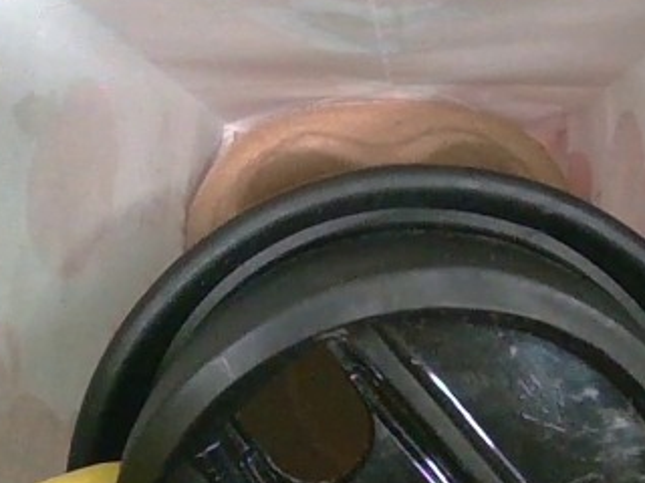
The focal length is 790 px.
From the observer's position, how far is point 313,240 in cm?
9.3

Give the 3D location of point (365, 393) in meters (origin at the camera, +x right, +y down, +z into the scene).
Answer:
(0.005, 0.016, 0.082)

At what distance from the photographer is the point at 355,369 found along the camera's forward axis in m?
0.082

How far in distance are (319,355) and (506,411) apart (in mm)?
21

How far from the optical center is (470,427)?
3.20 inches

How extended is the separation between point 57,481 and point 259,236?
0.035 meters

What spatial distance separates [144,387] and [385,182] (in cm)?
3.9

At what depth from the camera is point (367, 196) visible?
92mm

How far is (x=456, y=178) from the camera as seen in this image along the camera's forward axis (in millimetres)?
91

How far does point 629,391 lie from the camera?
0.079 m

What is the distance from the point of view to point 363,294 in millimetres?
78

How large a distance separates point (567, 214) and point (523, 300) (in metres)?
0.019

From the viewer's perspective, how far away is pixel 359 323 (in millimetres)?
78

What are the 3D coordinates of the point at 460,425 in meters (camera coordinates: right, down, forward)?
(0.014, 0.019, 0.081)

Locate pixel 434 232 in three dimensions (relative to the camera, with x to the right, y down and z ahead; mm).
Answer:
(13, -1, 89)

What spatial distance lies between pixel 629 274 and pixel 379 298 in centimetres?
3.5

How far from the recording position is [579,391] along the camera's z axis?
8.0 centimetres
